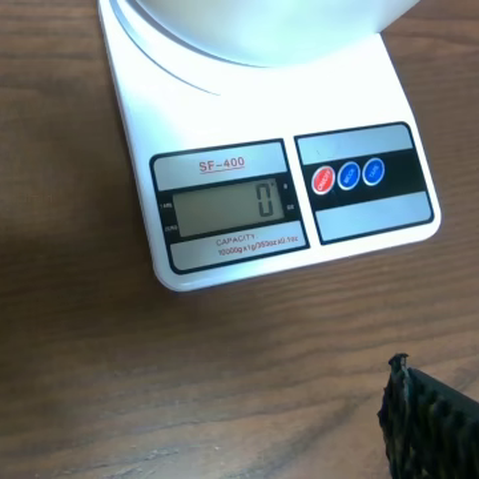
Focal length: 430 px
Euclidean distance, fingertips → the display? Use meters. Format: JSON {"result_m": 0.120}
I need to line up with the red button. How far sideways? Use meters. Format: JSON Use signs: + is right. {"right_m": 0.071}
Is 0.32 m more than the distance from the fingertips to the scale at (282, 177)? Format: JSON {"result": true}
